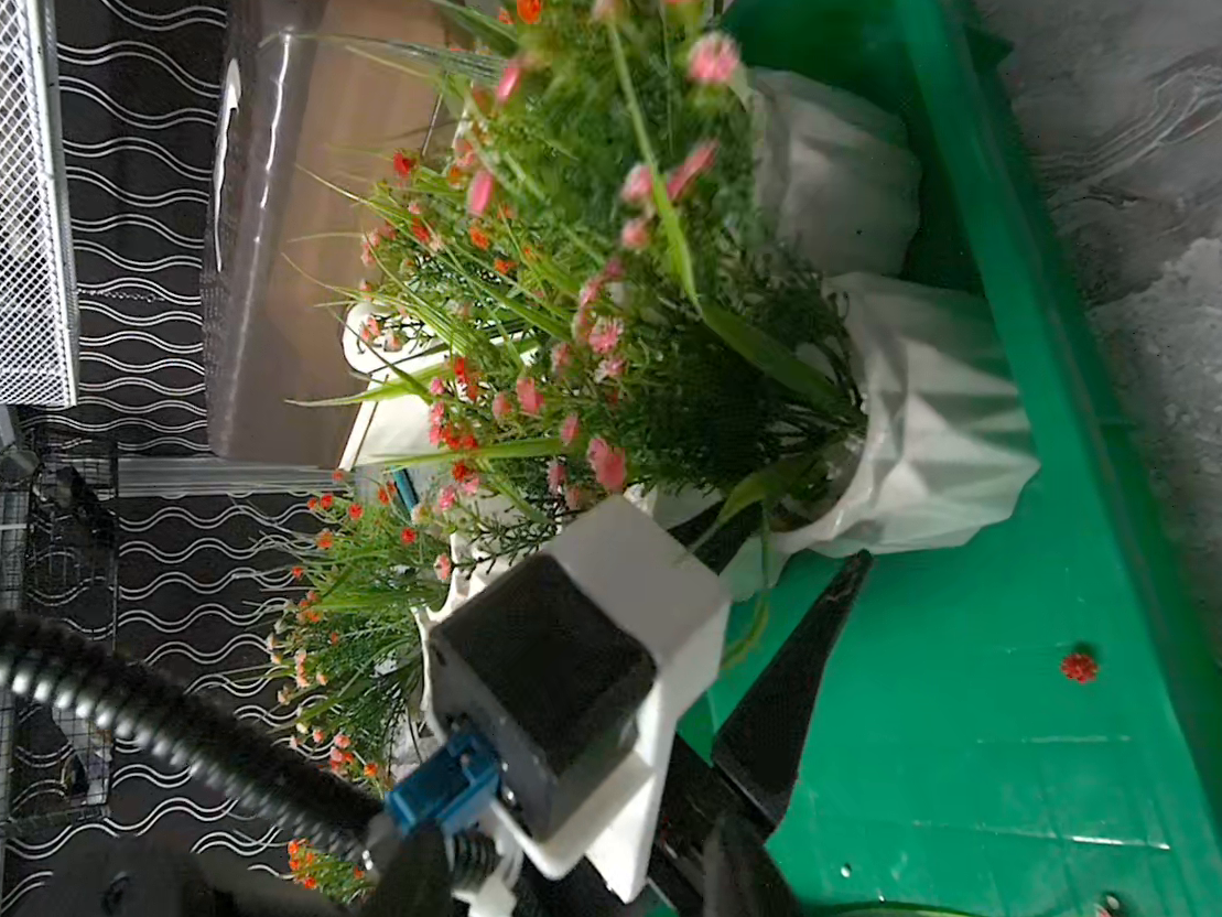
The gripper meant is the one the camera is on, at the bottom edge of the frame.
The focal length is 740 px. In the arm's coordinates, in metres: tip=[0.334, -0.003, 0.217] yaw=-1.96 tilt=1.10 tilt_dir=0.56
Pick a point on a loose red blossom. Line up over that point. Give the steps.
Loose red blossom: at (1081, 669)
Where the gripper would land: (1206, 689)
Error right in the image ≈ -0.035 m
Error up in the image ≈ -0.002 m
Image right, in the arm's axes = (cos(yaw), sin(yaw)) = (cos(-1.96), sin(-1.96)) = (-0.379, -0.925)
Image up, in the arm's axes = (-sin(yaw), cos(yaw)) = (0.925, -0.379)
Move = error right * image right + error up * image up = -0.035 * (-0.379, -0.925) + (-0.002) * (0.925, -0.379) = (0.011, 0.033) m
New position = tip + move = (0.334, -0.003) + (0.011, 0.033) = (0.345, 0.030) m
Length of the move = sqrt(0.011^2 + 0.033^2) = 0.035 m
Lined up before moving (within 0.02 m)? 0.035 >= 0.02, so no
